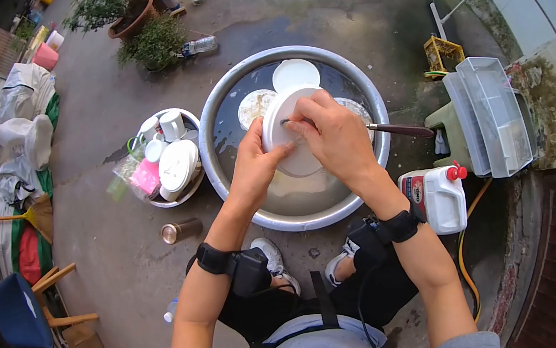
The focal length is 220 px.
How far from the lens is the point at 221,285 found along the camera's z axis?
27.2 centimetres

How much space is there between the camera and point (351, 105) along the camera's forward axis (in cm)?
61.2

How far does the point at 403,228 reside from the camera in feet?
0.742

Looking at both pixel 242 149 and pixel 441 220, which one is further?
pixel 441 220

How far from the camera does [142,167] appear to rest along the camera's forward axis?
0.644 m

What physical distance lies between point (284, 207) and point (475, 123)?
65.4 cm

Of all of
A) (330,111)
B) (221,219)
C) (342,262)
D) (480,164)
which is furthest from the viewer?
(342,262)

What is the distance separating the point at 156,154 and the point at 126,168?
0.121 metres

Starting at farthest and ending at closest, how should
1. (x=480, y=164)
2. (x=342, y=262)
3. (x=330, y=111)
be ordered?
(x=342, y=262)
(x=480, y=164)
(x=330, y=111)

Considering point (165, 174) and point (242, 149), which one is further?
point (165, 174)

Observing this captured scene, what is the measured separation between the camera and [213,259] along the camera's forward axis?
0.850ft

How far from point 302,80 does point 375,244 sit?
533mm

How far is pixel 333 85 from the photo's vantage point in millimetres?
618

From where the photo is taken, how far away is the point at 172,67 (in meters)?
0.814

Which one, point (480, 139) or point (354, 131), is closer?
point (354, 131)

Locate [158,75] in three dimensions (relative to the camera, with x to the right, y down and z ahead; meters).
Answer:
(-0.541, -0.439, 0.812)

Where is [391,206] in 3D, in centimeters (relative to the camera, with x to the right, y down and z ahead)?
(13.0, 3.7, 22.8)

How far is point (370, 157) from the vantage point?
0.809ft

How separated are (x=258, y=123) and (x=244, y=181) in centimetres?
8.7

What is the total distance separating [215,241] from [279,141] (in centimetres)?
16.0

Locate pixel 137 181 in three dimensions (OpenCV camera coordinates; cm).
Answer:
(-45.7, 2.3, 61.3)

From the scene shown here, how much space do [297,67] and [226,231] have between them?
0.560 meters

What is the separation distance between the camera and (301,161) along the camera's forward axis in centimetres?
33.0
